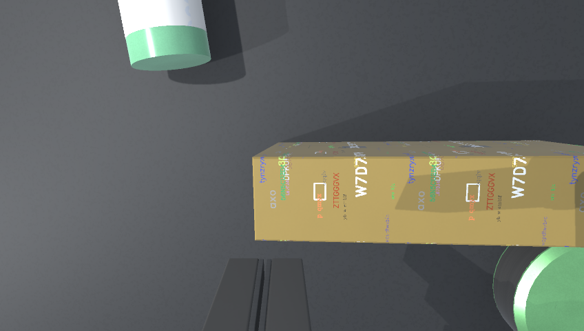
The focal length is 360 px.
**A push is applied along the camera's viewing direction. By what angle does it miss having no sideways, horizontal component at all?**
10 degrees.

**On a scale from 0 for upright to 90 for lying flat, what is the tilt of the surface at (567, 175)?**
90 degrees.

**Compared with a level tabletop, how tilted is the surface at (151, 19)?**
6 degrees.

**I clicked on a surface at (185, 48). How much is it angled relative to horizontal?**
44 degrees.

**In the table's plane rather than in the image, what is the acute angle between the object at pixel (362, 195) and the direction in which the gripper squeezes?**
1 degree.

